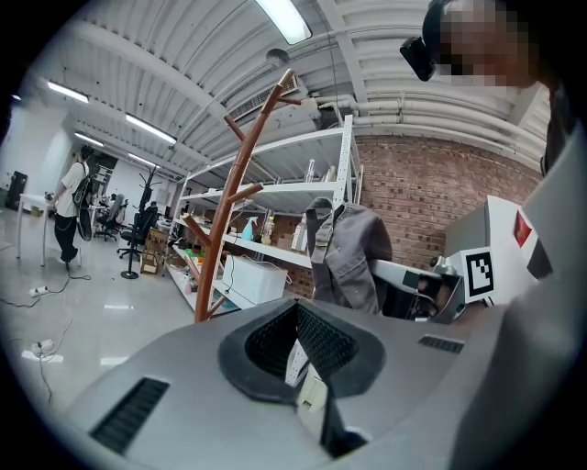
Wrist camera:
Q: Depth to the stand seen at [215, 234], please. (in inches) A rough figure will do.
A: 12 in, roughly.
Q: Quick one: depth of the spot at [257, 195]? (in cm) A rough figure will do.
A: It's about 112 cm away.
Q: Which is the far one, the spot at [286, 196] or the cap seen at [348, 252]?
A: The spot at [286, 196] is farther.
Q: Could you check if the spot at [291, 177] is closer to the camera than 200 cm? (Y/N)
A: Y
